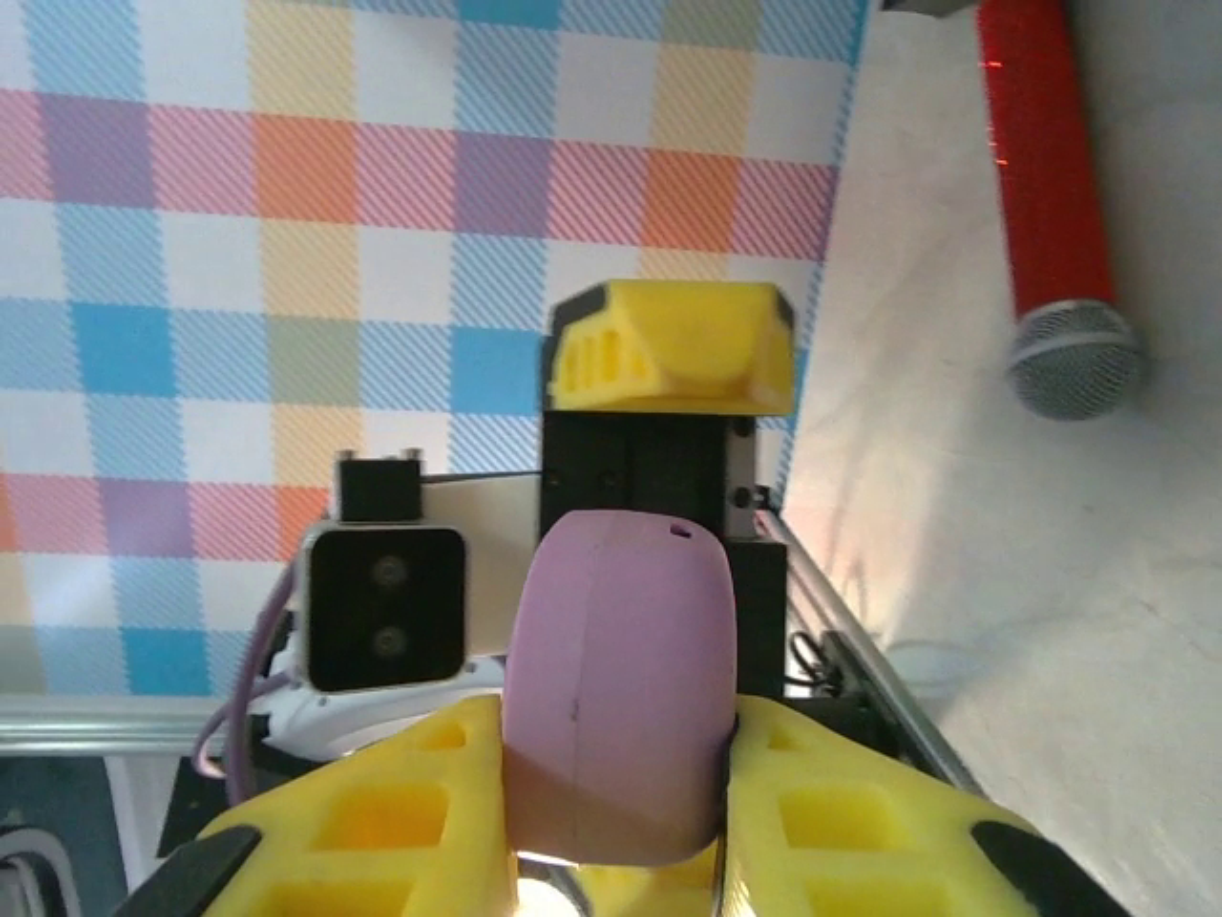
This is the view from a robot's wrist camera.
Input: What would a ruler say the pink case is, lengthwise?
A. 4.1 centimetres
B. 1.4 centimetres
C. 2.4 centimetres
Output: A
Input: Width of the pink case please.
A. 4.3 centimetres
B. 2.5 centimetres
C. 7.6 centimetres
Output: B
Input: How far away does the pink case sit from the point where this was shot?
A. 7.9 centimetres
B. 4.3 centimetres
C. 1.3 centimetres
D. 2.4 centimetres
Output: A
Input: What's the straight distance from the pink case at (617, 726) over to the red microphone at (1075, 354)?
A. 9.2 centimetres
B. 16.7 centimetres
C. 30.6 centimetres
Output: C
